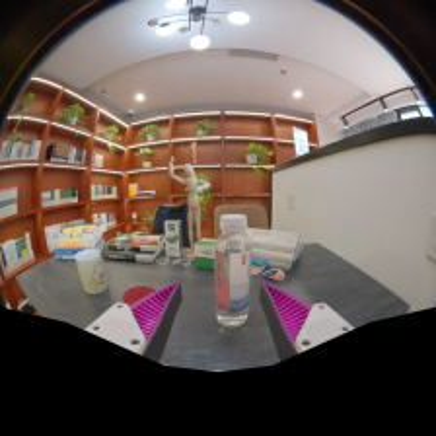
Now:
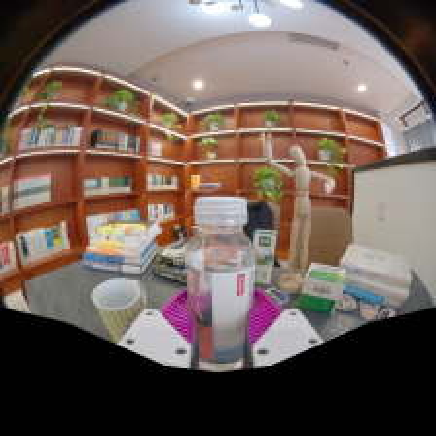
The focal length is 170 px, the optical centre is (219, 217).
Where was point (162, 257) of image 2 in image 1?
[109, 245]
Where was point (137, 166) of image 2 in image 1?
[82, 177]
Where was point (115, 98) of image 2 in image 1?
[69, 112]
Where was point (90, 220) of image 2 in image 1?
[48, 230]
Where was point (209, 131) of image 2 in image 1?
[146, 141]
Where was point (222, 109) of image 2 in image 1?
[159, 121]
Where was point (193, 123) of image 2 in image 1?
[132, 134]
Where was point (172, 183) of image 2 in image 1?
[112, 193]
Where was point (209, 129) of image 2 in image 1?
[146, 139]
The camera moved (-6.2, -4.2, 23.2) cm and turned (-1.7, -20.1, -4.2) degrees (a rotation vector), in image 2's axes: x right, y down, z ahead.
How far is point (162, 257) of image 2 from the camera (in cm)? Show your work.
Same point in image 1: (109, 245)
Lens distortion: too large to triangulate
Depth by eye ≈ 43.9 cm
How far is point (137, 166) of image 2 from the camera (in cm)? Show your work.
Same point in image 1: (82, 177)
Lens distortion: too large to triangulate
Depth by eye ≈ 177.4 cm
